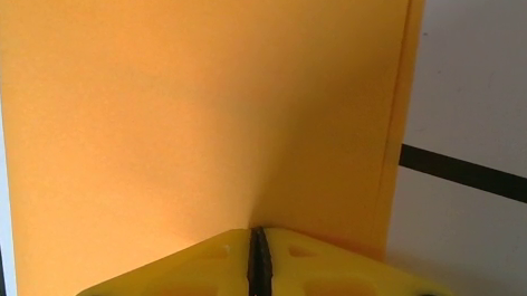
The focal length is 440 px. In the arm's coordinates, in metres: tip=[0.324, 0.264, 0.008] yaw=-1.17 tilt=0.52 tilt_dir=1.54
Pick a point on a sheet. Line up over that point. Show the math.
Sheet: pixel (197, 17)
Where the gripper would land: (262, 250)
Gap right in the image ≈ -0.013 m
Gap up in the image ≈ 0.049 m
Image right, in the arm's axes = (cos(yaw), sin(yaw)) = (cos(-1.17), sin(-1.17)) = (0.390, -0.921)
Image up, in the arm's axes = (-sin(yaw), cos(yaw)) = (0.921, 0.390)
Move = gap right · image right + gap up · image up = -0.013 · (0.390, -0.921) + 0.049 · (0.921, 0.390) = (0.040, 0.031) m
New position = tip + move = (0.324, 0.264) + (0.040, 0.031) = (0.364, 0.295) m
Length of the move = √(0.040² + 0.031²) = 0.051 m
Lined up before moving (within 0.02 m)? 0.051 ≥ 0.02, so no
